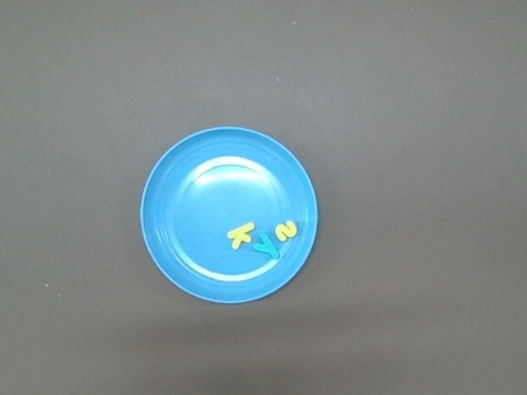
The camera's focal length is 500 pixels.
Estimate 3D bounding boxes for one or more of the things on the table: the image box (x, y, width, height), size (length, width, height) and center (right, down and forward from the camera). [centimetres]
1. blue plate: [141, 127, 177, 176]; [19.4, 19.3, 1.9]; [-3.8, 2.1, 57.2] cm

